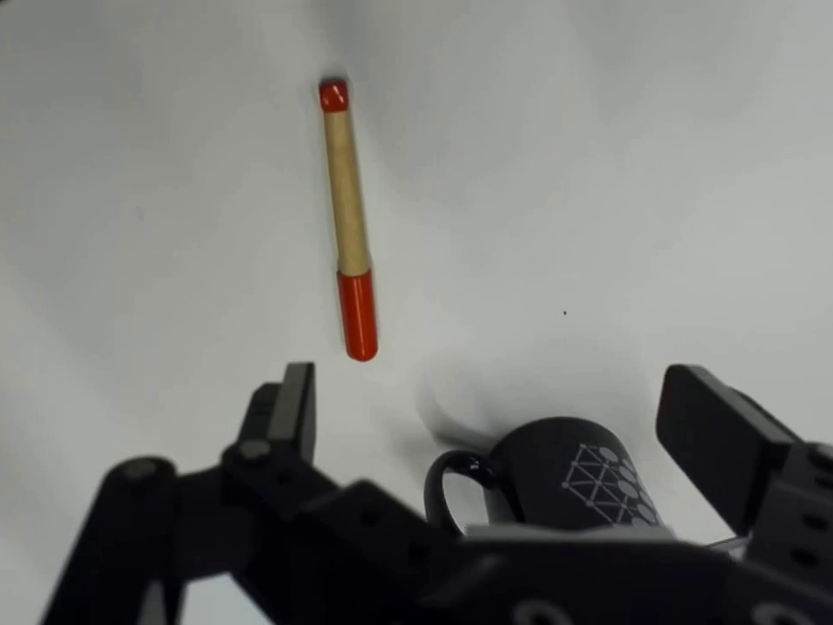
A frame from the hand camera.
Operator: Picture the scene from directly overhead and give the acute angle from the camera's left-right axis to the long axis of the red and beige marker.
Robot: 88°
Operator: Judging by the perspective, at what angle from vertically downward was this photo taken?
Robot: 29°
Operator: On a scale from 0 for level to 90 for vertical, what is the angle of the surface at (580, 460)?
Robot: 88°
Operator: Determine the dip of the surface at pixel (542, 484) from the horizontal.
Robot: 90°
